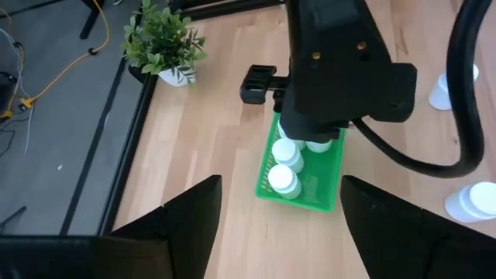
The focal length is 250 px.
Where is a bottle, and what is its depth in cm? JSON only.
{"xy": [284, 182], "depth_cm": 35.1}
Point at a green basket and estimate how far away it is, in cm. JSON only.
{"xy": [319, 173], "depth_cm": 41.0}
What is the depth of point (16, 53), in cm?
311.5
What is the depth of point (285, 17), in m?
0.573
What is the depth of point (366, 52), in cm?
14.6
